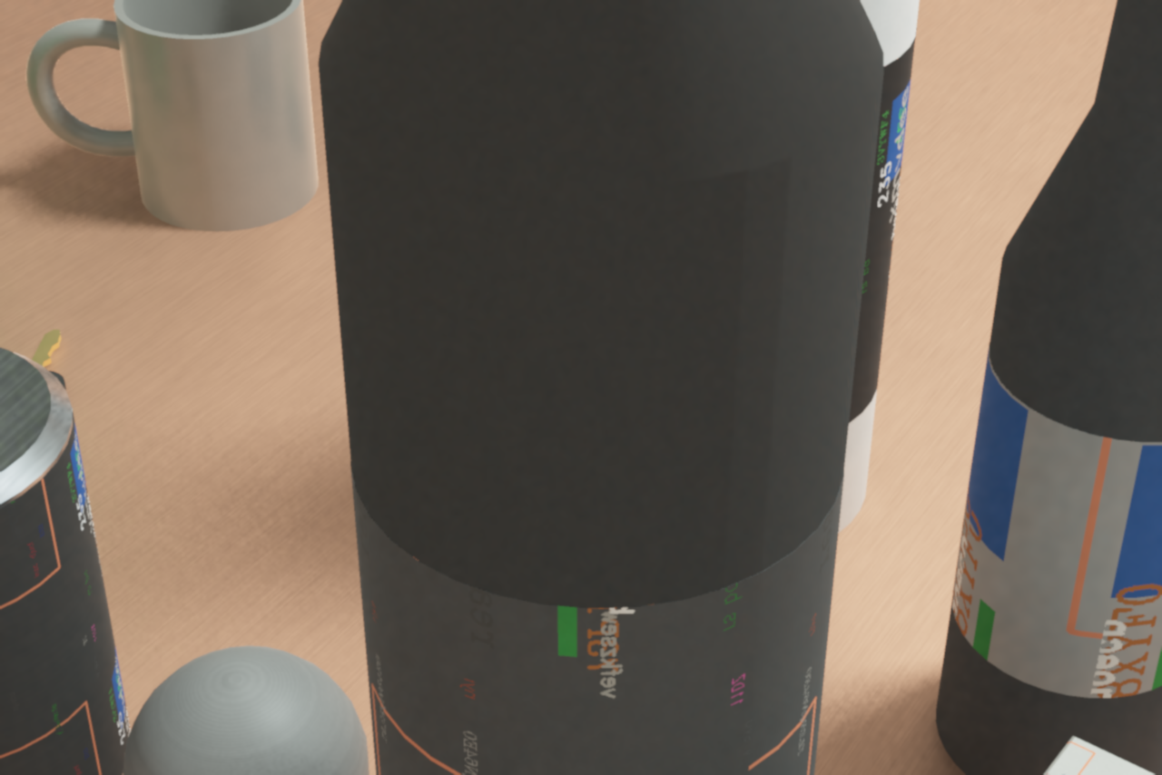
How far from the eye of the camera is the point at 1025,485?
0.440 meters

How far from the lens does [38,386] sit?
1.460 ft

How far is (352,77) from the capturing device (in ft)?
0.948

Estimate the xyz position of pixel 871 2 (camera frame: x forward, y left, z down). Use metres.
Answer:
(0.475, -0.070, -0.093)

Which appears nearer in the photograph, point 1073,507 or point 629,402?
point 629,402

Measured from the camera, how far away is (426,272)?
0.290 m

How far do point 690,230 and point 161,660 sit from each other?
300 millimetres

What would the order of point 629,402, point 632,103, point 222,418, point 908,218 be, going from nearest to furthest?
point 632,103 → point 629,402 → point 222,418 → point 908,218

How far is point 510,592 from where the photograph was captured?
1.043 ft

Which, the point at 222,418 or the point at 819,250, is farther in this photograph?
the point at 222,418

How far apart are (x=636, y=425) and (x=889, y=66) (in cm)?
22.4

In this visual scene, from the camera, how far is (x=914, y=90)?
2.658 feet

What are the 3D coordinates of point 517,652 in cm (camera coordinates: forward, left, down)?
(32.5, 1.0, 4.4)

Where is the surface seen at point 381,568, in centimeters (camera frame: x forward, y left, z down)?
(33.9, 3.4, 3.1)

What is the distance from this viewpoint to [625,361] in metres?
0.289

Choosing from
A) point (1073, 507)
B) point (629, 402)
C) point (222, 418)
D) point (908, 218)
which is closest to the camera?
point (629, 402)

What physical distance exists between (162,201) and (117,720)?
0.280m

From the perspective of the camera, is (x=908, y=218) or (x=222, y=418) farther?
(x=908, y=218)

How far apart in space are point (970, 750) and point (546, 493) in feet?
0.744

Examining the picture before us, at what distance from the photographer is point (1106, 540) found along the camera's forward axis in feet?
1.431

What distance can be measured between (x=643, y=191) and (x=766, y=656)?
0.329 feet

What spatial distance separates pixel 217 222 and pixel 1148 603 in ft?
1.275

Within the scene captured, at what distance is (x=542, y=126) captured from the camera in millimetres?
272
